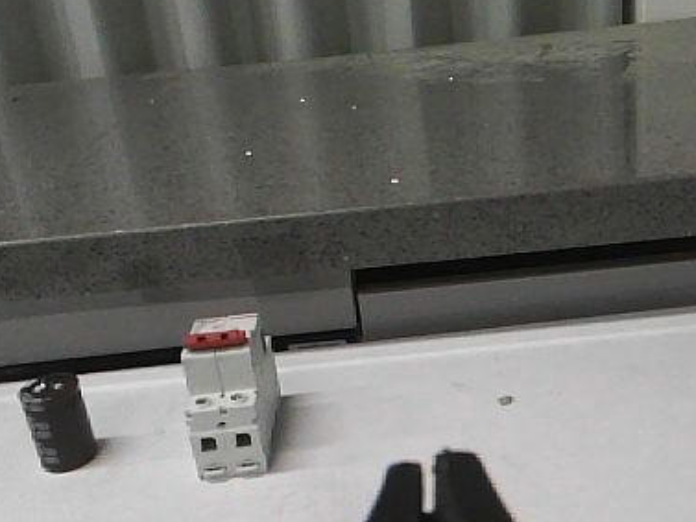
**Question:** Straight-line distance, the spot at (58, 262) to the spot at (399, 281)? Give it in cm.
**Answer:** As the crow flies, the spot at (58, 262) to the spot at (399, 281) is 21.2 centimetres.

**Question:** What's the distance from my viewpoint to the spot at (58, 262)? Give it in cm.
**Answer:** Along the camera's viewing axis, the spot at (58, 262) is 57.1 centimetres out.

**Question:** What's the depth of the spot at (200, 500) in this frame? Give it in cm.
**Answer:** From the viewpoint of this photo, the spot at (200, 500) is 46.4 centimetres away.

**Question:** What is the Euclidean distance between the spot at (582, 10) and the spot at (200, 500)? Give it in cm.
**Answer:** The actual distance between the spot at (582, 10) and the spot at (200, 500) is close to 83.6 centimetres.

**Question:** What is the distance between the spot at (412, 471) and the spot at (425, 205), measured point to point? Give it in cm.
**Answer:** distance from the spot at (412, 471) to the spot at (425, 205) is roughly 44.4 centimetres

